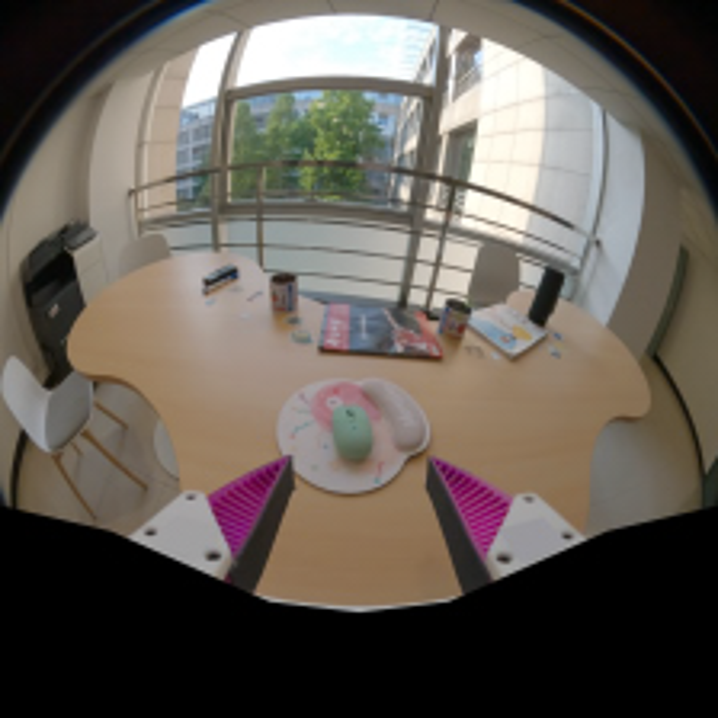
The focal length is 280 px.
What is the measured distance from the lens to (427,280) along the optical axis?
2.031 meters

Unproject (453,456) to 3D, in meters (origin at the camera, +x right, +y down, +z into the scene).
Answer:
(0.156, 0.163, 0.427)

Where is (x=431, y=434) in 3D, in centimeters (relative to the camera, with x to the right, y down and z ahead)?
(12.3, 13.1, 46.1)

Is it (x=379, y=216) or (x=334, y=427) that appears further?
(x=379, y=216)

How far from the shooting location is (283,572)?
261mm

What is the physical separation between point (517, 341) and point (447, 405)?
14.60 inches

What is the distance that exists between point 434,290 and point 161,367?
1.886 metres

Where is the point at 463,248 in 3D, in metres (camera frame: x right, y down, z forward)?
(0.756, -0.800, 1.840)

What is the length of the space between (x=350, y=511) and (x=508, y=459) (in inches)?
11.29

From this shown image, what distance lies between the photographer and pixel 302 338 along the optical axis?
24.86 inches

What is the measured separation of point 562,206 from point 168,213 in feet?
11.364

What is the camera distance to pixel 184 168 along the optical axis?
62.80 inches

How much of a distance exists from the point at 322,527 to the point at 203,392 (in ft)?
1.084

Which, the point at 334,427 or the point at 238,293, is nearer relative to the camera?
the point at 334,427

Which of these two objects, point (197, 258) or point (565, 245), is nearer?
point (197, 258)

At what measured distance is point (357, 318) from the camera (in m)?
0.708

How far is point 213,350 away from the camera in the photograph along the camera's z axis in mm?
565

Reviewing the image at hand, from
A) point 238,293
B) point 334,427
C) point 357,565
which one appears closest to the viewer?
point 357,565

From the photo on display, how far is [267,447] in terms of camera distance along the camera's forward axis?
1.335 ft

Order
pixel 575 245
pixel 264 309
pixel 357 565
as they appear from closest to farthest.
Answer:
pixel 357 565 → pixel 264 309 → pixel 575 245

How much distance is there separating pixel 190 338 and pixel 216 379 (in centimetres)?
18.2

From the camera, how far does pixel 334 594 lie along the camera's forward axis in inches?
9.66

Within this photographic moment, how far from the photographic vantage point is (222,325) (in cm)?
64.4
